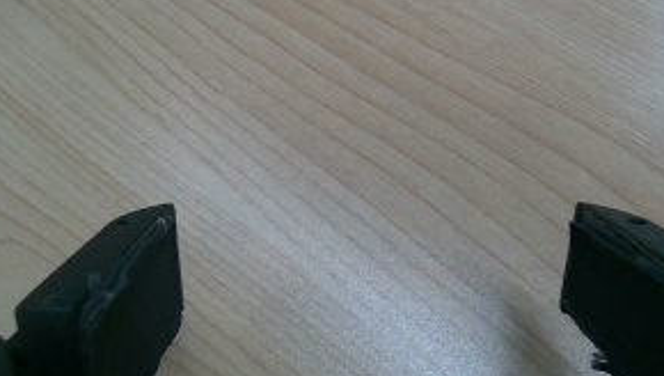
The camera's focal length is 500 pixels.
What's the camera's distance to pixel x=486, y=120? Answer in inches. About 6 in.
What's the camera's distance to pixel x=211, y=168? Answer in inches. About 6 in.
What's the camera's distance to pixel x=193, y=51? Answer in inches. About 6 in.
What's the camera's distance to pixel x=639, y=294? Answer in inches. About 3 in.
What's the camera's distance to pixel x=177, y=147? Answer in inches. About 6 in.
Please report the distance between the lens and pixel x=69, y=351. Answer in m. The camera is 0.06 m from pixel x=69, y=351.
